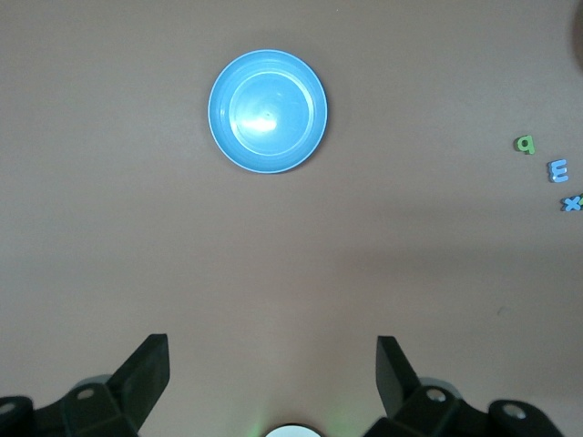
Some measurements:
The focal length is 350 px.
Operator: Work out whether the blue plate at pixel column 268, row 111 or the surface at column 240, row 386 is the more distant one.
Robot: The surface at column 240, row 386
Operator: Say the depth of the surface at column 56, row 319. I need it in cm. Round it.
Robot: 69 cm
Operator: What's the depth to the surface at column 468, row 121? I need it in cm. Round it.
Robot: 59 cm
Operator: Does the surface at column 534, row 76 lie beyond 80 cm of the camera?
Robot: No
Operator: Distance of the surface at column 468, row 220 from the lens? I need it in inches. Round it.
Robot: 24 in
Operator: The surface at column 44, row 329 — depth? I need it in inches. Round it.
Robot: 27 in
